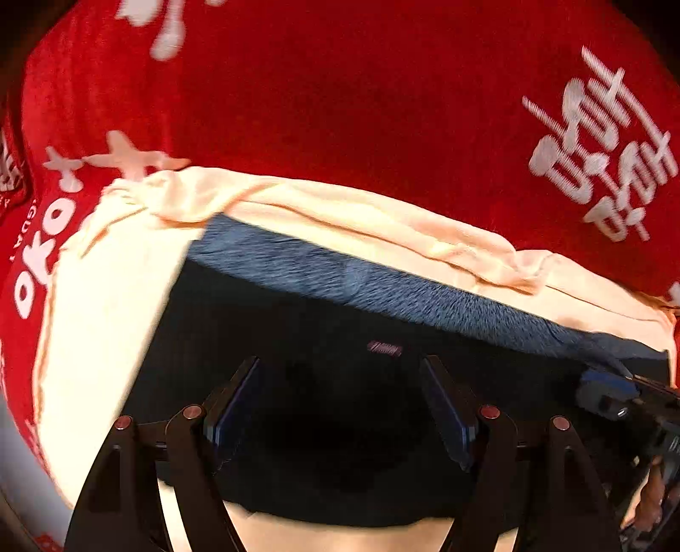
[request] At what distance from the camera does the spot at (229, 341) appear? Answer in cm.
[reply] Roughly 19.1 cm from the viewpoint.
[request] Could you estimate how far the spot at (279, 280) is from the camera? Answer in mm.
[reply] 209 mm, roughly.
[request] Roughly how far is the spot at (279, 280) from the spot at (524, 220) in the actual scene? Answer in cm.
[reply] It comes to 21.9 cm.
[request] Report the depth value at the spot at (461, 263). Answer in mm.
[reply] Looks like 220 mm.
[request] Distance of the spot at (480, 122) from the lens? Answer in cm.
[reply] About 12.3 cm from the camera.
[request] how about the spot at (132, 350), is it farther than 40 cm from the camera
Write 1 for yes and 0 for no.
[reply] 0
